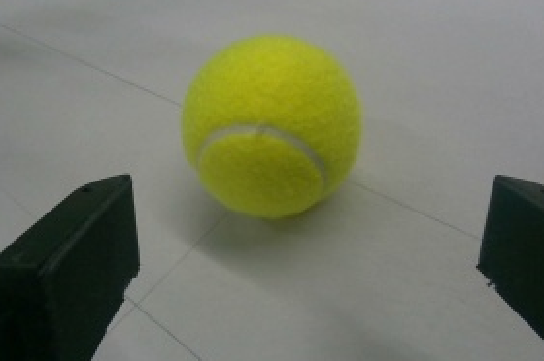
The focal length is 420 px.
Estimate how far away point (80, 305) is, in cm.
7.1
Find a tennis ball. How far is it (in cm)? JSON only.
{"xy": [271, 113], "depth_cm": 13.0}
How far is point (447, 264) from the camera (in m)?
0.151
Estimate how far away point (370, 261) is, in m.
0.155
